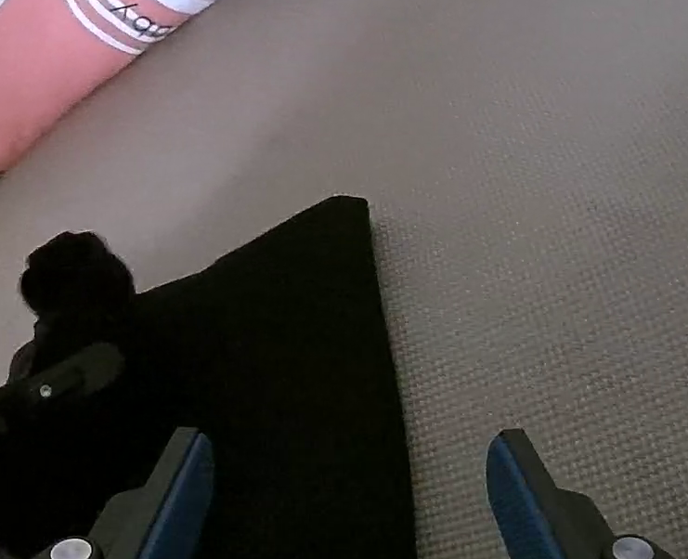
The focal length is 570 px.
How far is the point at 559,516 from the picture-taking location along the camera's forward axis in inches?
3.29

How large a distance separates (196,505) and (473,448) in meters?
0.126

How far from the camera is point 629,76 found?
0.225 meters

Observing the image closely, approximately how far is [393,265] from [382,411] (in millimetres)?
67

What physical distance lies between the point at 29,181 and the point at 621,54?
595 millimetres

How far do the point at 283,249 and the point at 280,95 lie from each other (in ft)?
0.442

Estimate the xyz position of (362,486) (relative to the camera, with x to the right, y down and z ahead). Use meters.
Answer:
(0.007, 0.080, 0.211)

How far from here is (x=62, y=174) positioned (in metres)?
0.519

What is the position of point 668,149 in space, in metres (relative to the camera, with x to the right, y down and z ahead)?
(0.133, -0.053, 0.202)

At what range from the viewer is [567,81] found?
0.242 meters

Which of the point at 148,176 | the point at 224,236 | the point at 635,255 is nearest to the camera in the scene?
the point at 635,255

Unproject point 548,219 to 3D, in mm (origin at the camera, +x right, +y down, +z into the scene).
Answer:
(83, -24, 221)

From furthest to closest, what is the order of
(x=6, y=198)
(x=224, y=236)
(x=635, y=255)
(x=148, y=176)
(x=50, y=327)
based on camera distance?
(x=6, y=198) → (x=148, y=176) → (x=224, y=236) → (x=50, y=327) → (x=635, y=255)

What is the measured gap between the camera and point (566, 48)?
0.250 metres

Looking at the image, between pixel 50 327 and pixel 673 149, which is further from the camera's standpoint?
pixel 50 327

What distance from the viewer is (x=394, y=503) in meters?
0.203

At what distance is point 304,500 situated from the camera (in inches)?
8.58

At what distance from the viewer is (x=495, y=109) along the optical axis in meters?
0.260

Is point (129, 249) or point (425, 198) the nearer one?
point (425, 198)

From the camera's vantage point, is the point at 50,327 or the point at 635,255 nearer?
the point at 635,255

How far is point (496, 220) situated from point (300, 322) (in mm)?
98

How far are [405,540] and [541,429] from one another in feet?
0.210

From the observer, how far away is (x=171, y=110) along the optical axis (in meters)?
0.442
